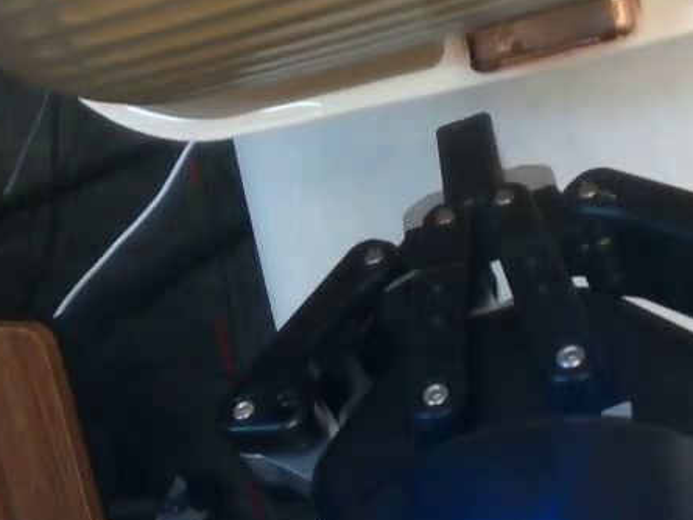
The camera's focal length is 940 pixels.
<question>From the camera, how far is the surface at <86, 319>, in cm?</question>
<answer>66.4 centimetres.</answer>
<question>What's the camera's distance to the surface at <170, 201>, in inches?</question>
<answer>55.1 inches.</answer>
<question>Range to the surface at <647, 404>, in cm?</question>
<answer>13.5 centimetres.</answer>
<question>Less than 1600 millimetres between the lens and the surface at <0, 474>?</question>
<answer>Yes.</answer>
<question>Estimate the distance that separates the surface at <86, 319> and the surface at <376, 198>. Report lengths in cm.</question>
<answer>30.5 centimetres.</answer>
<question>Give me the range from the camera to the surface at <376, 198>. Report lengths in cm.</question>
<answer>44.0 centimetres.</answer>
